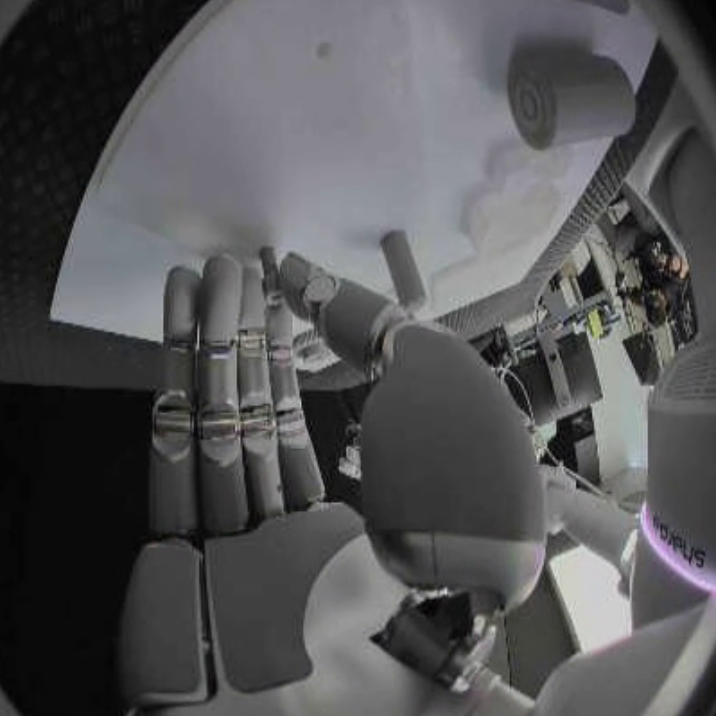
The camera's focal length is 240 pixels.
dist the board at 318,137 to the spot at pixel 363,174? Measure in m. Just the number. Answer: 0.029
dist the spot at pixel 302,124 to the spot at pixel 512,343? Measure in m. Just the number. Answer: 1.353
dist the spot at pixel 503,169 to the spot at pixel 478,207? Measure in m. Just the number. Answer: 0.031
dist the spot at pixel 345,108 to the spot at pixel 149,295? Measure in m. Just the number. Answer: 0.138
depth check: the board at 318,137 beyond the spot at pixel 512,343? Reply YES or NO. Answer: NO.
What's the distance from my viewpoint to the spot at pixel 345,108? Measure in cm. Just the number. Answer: 7.1
